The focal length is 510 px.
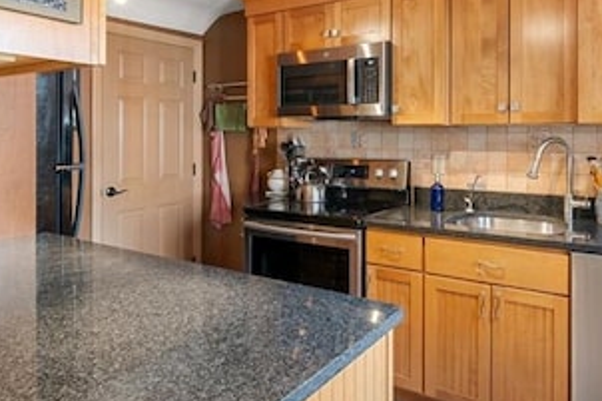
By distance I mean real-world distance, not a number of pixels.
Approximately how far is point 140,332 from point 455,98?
1.99 meters

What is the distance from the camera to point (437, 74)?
8.39 ft

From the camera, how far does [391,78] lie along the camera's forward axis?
8.85 feet

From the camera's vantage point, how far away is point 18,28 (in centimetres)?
112

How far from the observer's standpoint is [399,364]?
2554 millimetres

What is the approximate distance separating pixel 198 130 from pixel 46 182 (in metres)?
1.85

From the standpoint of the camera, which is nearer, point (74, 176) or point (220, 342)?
point (220, 342)

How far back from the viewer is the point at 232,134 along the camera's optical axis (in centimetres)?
392

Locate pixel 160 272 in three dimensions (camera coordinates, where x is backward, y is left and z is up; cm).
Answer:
(-161, 41, -20)

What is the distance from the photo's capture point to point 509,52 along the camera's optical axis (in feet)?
7.77

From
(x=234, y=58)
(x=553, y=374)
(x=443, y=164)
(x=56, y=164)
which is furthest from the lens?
(x=234, y=58)

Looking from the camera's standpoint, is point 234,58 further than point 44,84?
Yes

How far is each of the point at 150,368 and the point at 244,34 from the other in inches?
124

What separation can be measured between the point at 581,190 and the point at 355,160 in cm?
135

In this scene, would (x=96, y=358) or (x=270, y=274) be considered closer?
(x=96, y=358)

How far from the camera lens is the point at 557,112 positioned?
227 cm

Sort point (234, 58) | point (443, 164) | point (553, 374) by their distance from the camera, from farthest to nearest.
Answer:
point (234, 58), point (443, 164), point (553, 374)

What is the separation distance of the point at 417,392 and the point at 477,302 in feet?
1.83

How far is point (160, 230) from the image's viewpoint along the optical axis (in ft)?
12.8

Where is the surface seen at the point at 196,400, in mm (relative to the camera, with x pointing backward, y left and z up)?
(-853, 154, -299)

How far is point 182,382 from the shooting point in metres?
0.91

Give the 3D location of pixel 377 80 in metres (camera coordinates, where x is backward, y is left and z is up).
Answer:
(-2.68, -0.43, 0.66)

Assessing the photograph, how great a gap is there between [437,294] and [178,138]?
2.40 metres
